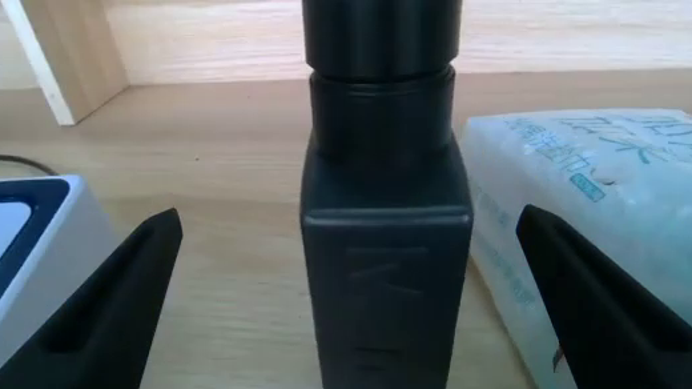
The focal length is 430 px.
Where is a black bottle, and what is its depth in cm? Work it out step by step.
Location: (385, 195)
Endpoints: (302, 229), (470, 229)
Size in the image = 470 - 302 = 168 px
Real size: about 3.0 cm
Distance = focal length * real size / size in the image = 430 * 3.0 / 168 = 7.7 cm
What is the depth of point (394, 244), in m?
0.08
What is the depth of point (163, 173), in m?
0.31
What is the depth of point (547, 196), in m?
0.14
